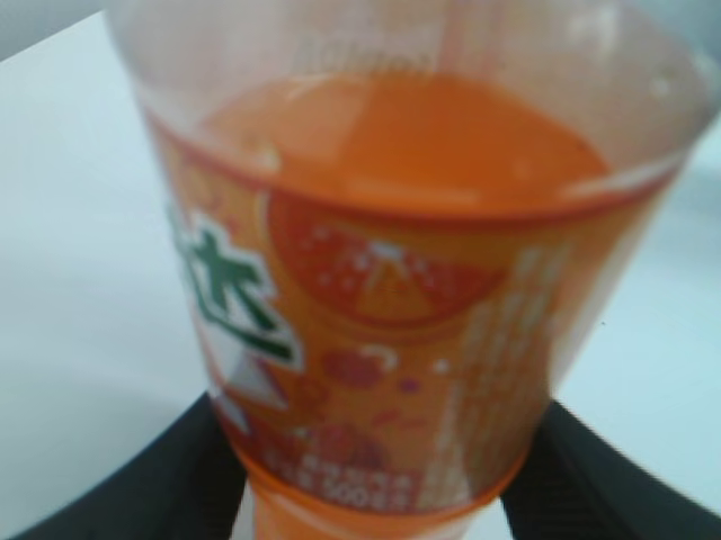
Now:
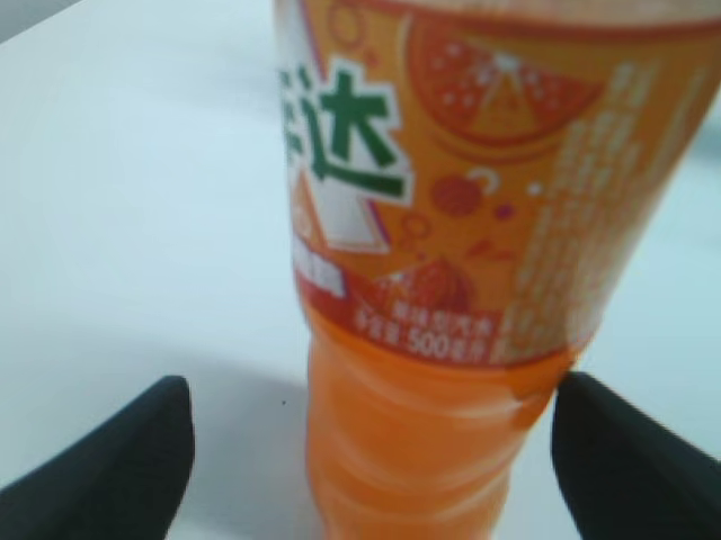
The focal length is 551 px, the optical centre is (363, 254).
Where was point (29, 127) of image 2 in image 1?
[8, 151]
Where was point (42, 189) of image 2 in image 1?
[15, 217]
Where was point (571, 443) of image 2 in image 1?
on the gripper
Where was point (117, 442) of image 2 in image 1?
on the gripper
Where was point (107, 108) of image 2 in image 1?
[90, 133]
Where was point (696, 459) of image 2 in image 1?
on the gripper
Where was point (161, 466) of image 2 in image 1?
on the gripper
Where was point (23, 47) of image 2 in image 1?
[9, 68]
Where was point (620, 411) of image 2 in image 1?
on the gripper
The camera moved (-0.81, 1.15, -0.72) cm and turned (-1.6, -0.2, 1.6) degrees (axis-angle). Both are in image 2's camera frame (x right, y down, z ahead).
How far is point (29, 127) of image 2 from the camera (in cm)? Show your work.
In image 1: (8, 151)
Lens distortion: small
Without the rotation = (8, 151) rotated by (1.6, 0.2, -1.6) degrees = (6, 145)
Disparity in x = 6 - 29 = -23 px
Pixels from centre = 6 - 363 = -357 px
Depth = (focal length × move right - pixels from centre × move ahead) / disparity = (551 × (-0.81) - (-357) × (-0.72)) / (-23) = (-446.31 - 257.04) / (-23) = -703.35 / (-23) = 30.6 cm
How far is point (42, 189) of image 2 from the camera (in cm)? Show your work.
In image 1: (15, 217)
Lens distortion: small
Without the rotation = (15, 217) rotated by (1.6, 0.2, -1.6) degrees = (16, 211)
Disparity in x = 16 - 42 = -26 px
Pixels from centre = 16 - 363 = -347 px
Depth = (focal length × move right - pixels from centre × move ahead) / disparity = (551 × (-0.81) - (-347) × (-0.72)) / (-26) = (-446.31 - 249.84) / (-26) = -696.15 / (-26) = 26.8 cm
